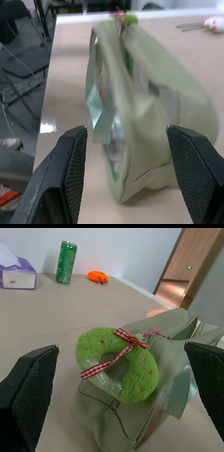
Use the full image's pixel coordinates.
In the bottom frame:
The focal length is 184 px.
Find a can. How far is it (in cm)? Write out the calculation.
Location: (66, 262)
Edges: (61, 283), (69, 242)
Span in the image = √((69 − 61)² + (283 − 242)²) = 42 px
Physical span ≈ 14.0 cm
Distance from the camera = focal length × physical span ÷ span in the image = 184 × 14.0 ÷ 42 = 61.3 cm
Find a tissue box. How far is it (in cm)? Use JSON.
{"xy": [14, 274], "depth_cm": 50.6}
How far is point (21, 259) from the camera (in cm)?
55.8
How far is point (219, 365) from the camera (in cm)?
7.4
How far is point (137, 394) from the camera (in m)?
0.162
